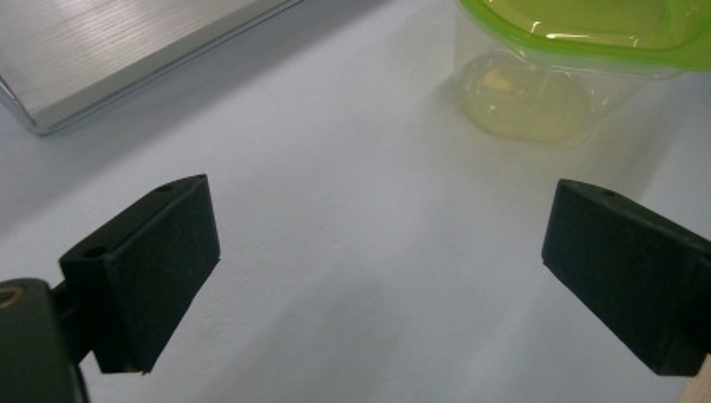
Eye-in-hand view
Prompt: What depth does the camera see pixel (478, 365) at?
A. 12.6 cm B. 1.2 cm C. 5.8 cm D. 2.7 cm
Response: A. 12.6 cm

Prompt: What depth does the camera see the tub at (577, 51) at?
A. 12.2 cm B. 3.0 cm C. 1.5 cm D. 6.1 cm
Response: A. 12.2 cm

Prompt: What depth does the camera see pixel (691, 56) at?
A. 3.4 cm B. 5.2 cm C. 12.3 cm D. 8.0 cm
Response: C. 12.3 cm

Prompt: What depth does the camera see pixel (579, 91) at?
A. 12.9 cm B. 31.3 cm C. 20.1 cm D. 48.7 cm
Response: C. 20.1 cm

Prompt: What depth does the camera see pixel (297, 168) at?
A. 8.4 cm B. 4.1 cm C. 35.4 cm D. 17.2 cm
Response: D. 17.2 cm

